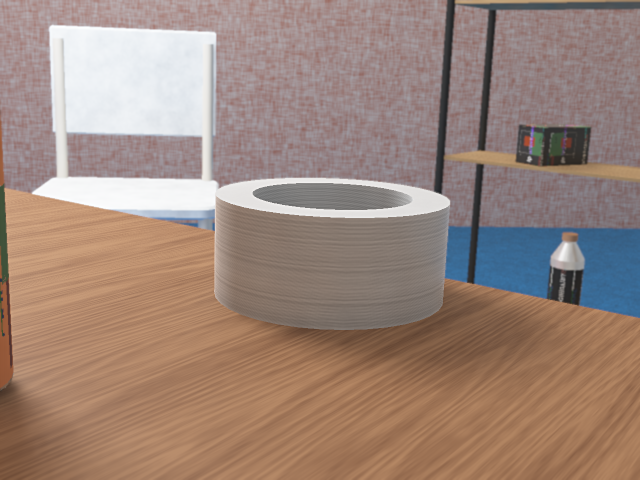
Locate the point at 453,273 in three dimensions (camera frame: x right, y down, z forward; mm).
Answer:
(519, 130, 3127)

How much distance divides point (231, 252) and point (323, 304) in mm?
49

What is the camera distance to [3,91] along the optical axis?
3647 millimetres

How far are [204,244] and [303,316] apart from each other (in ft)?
0.52

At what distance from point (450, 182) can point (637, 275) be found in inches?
42.78

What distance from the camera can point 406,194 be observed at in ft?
1.29

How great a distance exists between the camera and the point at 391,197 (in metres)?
0.41

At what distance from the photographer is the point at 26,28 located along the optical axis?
3599mm

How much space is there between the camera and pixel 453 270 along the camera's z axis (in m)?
3.17

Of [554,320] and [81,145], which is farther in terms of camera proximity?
[81,145]

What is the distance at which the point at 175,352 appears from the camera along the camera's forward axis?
1.002ft

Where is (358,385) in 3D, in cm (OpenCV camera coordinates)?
(1.3, 5.1, 28.1)

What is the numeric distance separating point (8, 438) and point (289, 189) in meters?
0.21

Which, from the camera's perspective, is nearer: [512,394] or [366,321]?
[512,394]

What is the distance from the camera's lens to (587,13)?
3.88m

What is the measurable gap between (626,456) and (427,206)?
153mm

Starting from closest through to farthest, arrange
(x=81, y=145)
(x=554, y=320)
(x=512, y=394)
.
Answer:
1. (x=512, y=394)
2. (x=554, y=320)
3. (x=81, y=145)

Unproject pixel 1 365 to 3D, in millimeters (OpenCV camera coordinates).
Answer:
(-101, 40, 255)

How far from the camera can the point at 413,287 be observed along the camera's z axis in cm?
34.7

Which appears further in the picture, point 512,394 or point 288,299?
point 288,299

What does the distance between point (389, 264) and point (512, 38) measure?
12.376 feet

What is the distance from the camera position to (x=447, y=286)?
410 millimetres

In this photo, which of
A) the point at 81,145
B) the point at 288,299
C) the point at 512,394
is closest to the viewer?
the point at 512,394
